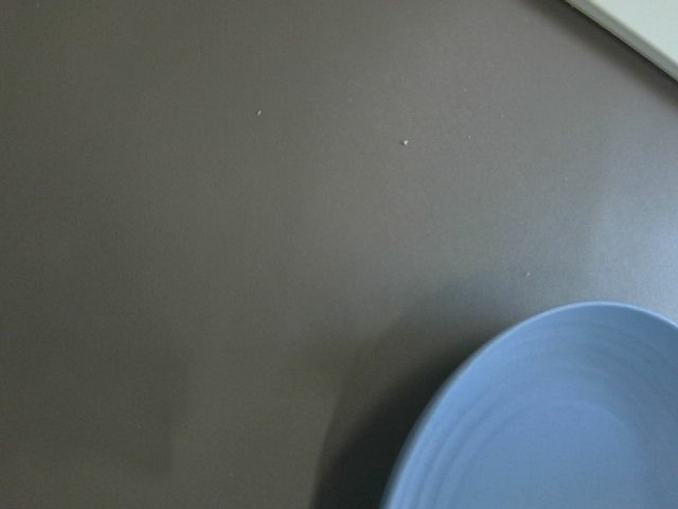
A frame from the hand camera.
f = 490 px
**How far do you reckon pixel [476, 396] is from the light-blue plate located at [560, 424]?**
About 5.6 cm.

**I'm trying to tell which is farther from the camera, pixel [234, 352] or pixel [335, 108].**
Pixel [335, 108].

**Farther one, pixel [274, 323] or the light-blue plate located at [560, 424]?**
The light-blue plate located at [560, 424].

